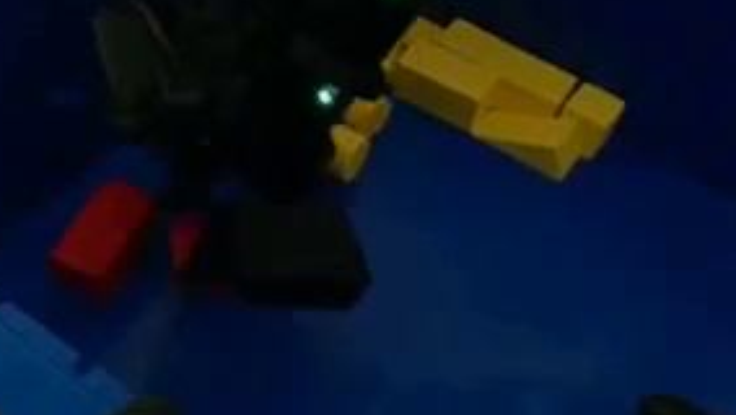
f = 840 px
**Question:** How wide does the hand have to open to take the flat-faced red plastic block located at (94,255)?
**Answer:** 0.036 meters

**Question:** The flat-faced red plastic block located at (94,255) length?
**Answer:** 0.063 meters

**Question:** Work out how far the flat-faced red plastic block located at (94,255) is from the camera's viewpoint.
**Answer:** 0.430 meters

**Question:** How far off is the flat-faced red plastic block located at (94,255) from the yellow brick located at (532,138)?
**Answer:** 0.269 meters

